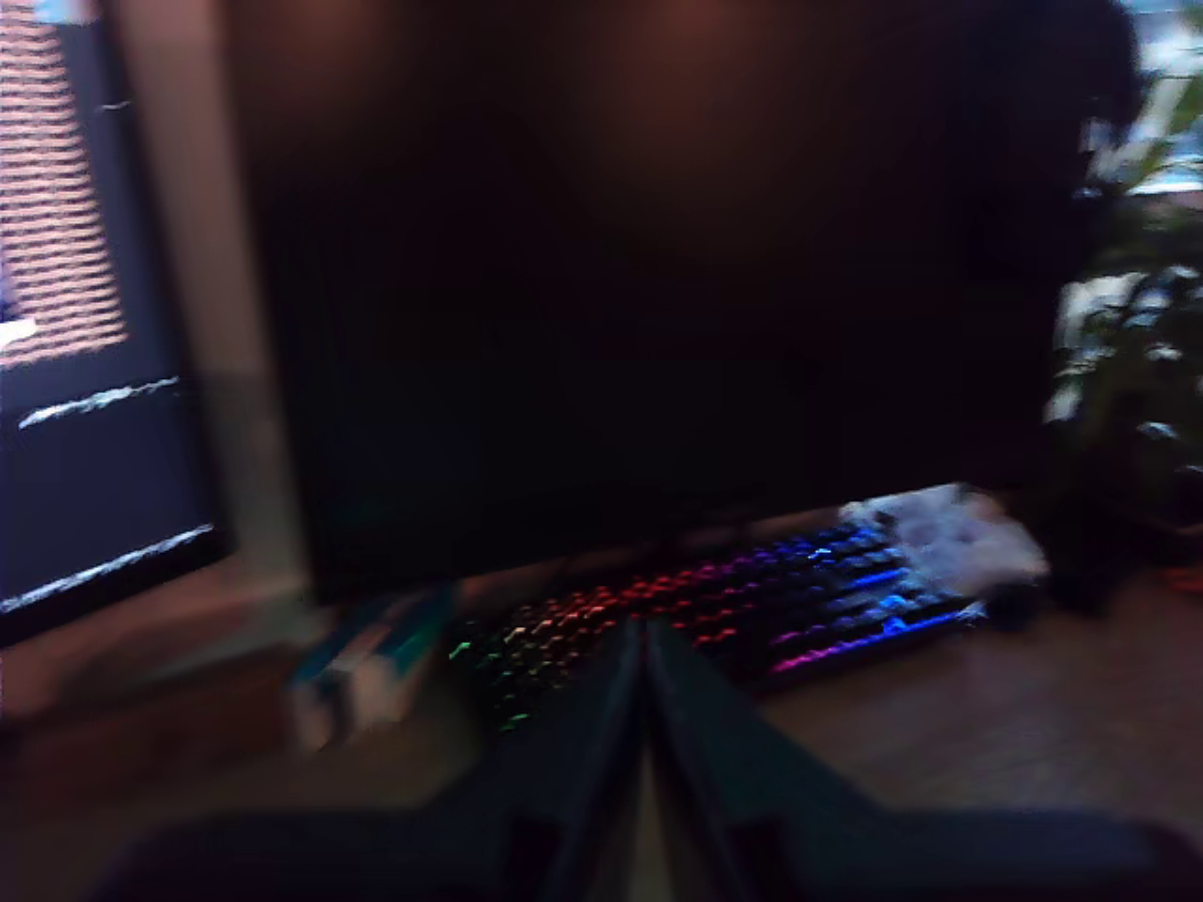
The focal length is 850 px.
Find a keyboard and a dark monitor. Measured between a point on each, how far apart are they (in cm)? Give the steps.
Keyboard: at (786, 609), depth ≈ 59.8 cm
Dark monitor: at (106, 487), depth ≈ 43.6 cm
Offset in the image plane ≈ 39.3 cm
Depth offset = 59.8 − 43.6 = 16.2 cm
Total distance = √(offset in the image plane² + depth offset²) = √(39.3² + 16.2²) = 42.5 cm
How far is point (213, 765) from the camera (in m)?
0.52
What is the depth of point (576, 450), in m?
0.51
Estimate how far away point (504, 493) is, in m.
0.50
